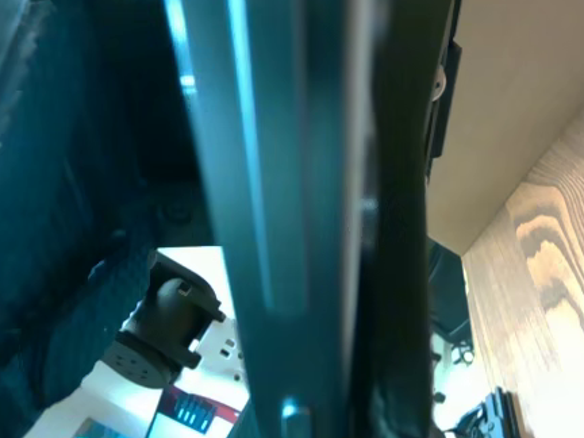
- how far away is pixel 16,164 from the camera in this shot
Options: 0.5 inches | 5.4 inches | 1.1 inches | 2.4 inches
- 2.4 inches
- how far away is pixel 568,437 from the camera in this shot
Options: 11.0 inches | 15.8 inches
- 15.8 inches
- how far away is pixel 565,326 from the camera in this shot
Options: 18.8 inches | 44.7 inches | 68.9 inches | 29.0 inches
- 18.8 inches
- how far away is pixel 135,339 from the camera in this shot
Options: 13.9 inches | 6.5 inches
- 13.9 inches
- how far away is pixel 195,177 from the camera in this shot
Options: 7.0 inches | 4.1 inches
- 4.1 inches
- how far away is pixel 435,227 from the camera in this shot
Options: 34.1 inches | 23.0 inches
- 34.1 inches
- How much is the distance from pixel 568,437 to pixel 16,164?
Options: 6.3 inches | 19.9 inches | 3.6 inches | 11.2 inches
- 19.9 inches
